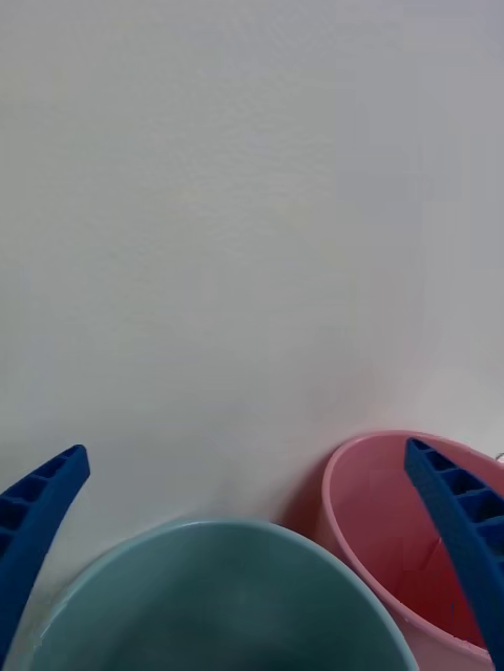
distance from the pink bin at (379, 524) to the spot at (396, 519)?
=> roughly 1.5 cm
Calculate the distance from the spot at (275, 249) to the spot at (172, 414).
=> roughly 9.0 cm
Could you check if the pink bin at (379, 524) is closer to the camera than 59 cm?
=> yes
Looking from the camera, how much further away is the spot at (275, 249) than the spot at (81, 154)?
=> roughly 6.1 cm
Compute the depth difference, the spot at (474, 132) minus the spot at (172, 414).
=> roughly 4.9 cm
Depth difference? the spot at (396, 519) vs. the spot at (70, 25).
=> roughly 22.4 cm
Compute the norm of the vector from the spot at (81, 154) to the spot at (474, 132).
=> roughly 22.8 cm
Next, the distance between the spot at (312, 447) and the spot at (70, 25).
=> roughly 24.7 cm
